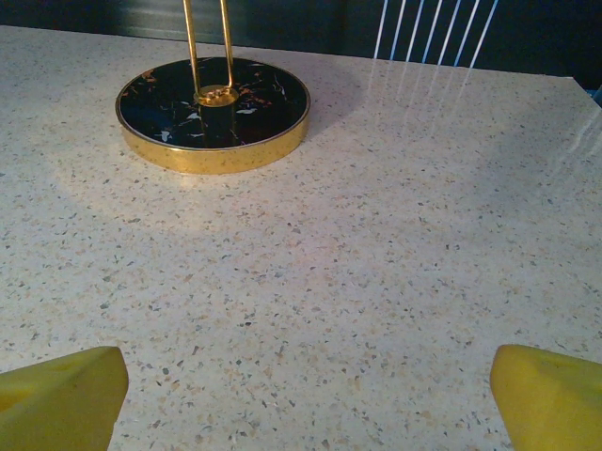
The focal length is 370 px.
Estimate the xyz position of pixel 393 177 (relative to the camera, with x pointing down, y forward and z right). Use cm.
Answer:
(-3.9, 27.3, 6.8)

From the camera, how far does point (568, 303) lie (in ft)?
0.672

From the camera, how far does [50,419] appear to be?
0.223 feet

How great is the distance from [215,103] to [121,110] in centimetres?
7.1

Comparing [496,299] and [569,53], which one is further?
[569,53]

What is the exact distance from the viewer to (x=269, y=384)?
16.6 cm

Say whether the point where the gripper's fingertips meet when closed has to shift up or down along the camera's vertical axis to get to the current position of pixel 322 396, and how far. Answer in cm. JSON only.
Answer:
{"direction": "down", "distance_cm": 4.0}

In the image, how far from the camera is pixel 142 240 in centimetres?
21.9

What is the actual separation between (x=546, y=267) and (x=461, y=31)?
0.977 ft

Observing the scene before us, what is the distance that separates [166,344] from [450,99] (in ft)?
1.111

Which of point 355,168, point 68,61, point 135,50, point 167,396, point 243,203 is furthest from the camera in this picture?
point 135,50

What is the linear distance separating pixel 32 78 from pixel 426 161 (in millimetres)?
368

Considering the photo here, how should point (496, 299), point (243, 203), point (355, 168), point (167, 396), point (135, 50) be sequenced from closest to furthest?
1. point (167, 396)
2. point (496, 299)
3. point (243, 203)
4. point (355, 168)
5. point (135, 50)

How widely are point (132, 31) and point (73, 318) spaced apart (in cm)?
37.5

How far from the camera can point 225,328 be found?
0.601 feet

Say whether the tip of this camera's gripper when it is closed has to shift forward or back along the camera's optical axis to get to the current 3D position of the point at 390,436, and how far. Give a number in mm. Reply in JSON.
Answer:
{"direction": "forward", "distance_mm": 61}

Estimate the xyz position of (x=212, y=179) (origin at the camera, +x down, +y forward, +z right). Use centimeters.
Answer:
(-3.5, 25.9, -6.4)

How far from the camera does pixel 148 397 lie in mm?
159

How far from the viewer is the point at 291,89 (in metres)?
0.313

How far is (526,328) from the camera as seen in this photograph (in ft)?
0.633

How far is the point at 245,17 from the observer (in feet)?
1.321

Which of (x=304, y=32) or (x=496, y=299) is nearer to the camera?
(x=496, y=299)

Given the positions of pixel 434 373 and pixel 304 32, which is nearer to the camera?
pixel 434 373

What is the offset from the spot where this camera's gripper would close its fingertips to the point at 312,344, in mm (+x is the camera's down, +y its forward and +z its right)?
(22, 87, 4)

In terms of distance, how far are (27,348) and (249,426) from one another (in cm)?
11.1

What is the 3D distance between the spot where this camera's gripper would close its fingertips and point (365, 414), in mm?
85

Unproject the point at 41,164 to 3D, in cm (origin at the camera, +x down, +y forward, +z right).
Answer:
(-4.6, 26.0, -18.6)
